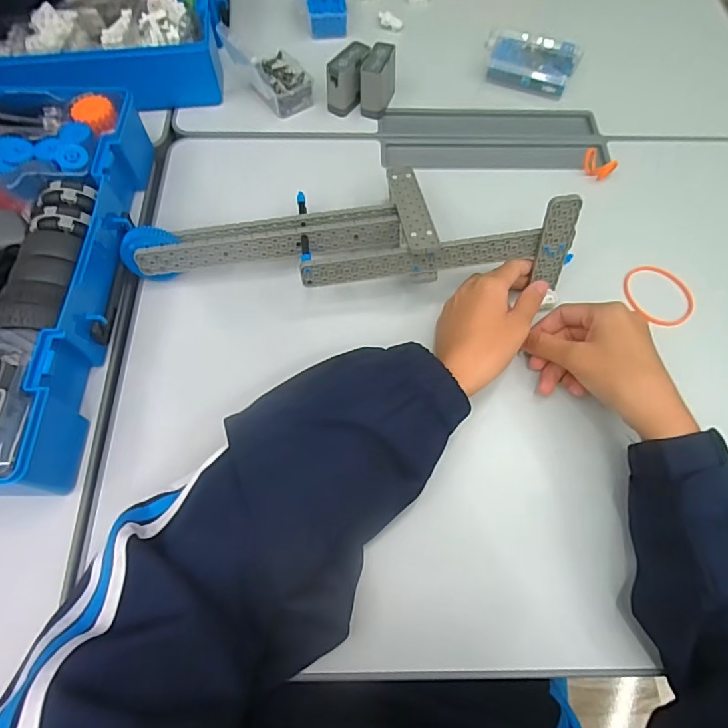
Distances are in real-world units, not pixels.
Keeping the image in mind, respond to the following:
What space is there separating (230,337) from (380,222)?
0.543 ft

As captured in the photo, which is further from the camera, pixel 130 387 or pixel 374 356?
pixel 130 387

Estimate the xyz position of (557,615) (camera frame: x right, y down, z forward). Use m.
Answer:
(0.133, 0.173, 0.327)

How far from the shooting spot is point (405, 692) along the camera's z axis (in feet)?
1.33

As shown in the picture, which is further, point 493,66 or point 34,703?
point 493,66

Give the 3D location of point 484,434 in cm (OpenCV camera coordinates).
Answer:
(9.7, 5.6, 38.2)

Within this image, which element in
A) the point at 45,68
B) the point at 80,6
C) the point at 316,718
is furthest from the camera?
the point at 80,6

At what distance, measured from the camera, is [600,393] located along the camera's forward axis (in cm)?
34.3

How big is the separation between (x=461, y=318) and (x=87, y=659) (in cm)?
30.3

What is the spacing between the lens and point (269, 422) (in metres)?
0.33

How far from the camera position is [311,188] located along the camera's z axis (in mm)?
479

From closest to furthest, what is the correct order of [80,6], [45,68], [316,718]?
[316,718] < [45,68] < [80,6]

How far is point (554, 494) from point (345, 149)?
0.39m

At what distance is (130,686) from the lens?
0.22m

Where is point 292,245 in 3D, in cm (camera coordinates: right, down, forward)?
(-6.2, -10.3, 41.2)

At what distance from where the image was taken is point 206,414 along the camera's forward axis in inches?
15.79

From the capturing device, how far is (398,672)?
314 millimetres

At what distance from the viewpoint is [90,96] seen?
1.412ft

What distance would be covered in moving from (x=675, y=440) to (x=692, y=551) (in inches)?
2.66

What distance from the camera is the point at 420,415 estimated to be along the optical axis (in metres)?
0.32

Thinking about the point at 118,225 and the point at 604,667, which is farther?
the point at 118,225

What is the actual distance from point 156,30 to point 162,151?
0.12m

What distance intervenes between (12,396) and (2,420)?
0.02 m
